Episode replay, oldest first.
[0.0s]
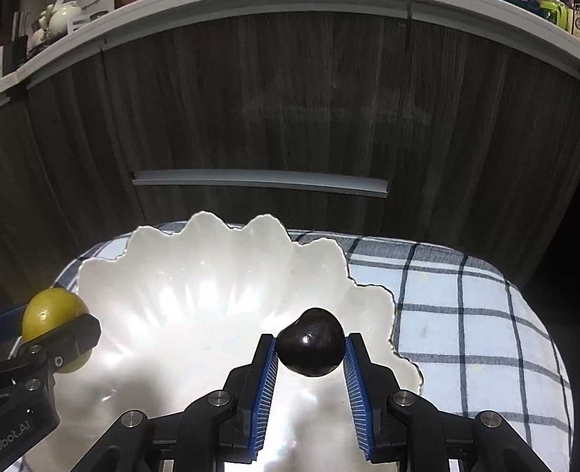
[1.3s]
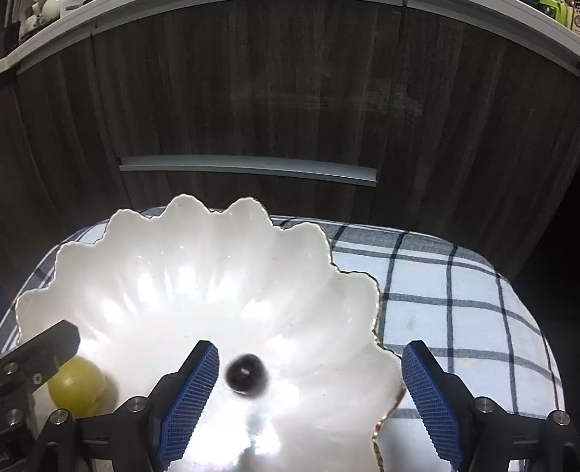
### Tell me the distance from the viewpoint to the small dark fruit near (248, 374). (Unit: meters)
0.18 m

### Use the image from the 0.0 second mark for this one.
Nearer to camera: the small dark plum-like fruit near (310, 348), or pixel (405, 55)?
the small dark plum-like fruit near (310, 348)

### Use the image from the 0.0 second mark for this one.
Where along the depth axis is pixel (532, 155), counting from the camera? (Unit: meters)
0.41 m

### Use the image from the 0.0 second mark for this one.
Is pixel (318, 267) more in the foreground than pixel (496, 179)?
yes

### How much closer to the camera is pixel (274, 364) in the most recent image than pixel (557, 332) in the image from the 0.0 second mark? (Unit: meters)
0.20 m

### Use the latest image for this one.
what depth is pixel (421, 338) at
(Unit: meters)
0.22 m

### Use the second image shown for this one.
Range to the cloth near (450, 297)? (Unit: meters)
0.25 m

